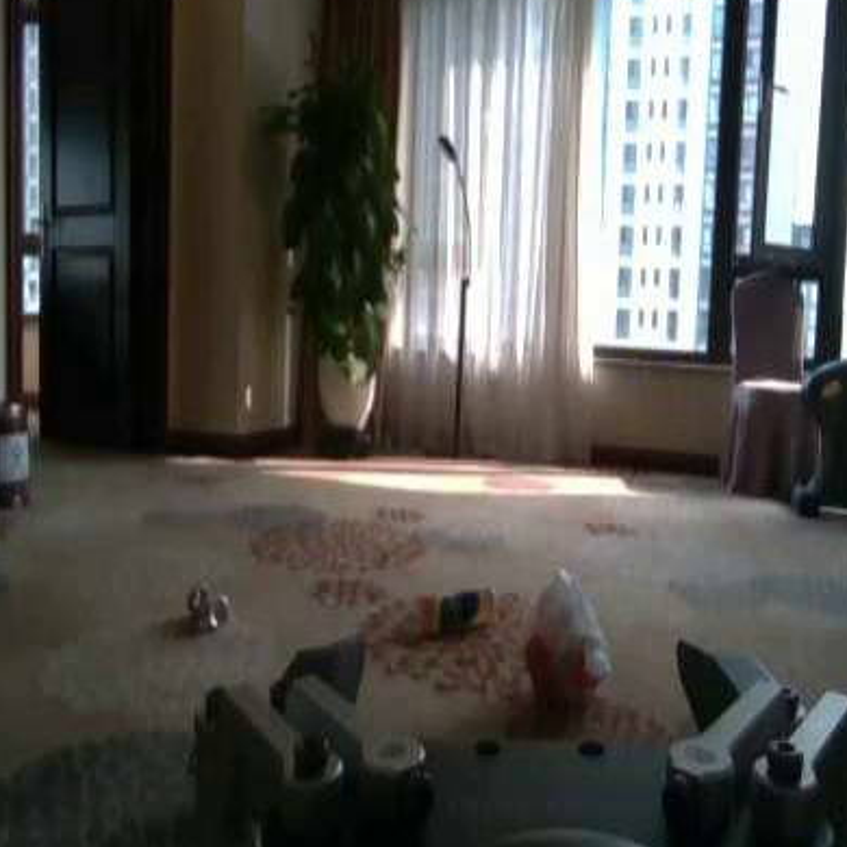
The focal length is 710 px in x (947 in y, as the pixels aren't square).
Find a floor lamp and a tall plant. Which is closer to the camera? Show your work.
Floor lamp: pixel (446, 146), depth ≈ 404.9 cm
Tall plant: pixel (339, 211), depth ≈ 365.3 cm
Compare the depths: 365.3 < 404.9
Closer to the camera: tall plant
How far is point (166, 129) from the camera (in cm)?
362.3
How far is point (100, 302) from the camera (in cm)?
374.8
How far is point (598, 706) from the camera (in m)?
1.307
